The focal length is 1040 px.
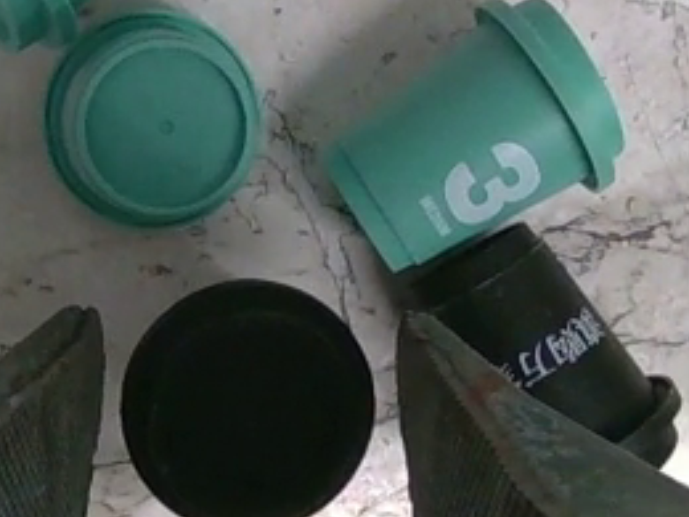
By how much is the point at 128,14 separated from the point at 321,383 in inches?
2.80

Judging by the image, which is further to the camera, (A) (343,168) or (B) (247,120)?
(A) (343,168)

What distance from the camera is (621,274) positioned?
199mm

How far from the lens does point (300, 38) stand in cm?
18.2

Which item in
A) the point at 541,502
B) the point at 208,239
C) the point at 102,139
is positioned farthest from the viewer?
the point at 208,239

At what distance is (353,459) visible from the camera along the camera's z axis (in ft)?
0.49

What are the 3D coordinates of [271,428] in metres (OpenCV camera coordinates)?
(-0.010, 0.023, 0.146)

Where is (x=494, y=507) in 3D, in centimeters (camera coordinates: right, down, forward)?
(1.2, 2.1, 9.0)

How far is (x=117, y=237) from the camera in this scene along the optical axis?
0.18 metres

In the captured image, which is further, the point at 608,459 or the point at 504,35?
the point at 504,35

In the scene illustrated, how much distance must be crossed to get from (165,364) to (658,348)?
0.339 feet

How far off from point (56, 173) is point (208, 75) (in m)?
0.04

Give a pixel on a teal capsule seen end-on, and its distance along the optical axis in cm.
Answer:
[155, 115], 13.8 cm

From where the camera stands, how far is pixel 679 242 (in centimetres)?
20.1

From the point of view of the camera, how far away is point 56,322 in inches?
5.27

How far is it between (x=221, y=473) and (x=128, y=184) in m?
0.04

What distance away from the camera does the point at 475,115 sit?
0.16 m

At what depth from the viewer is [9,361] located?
118mm

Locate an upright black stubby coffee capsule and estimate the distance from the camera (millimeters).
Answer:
(247, 406), 145 millimeters
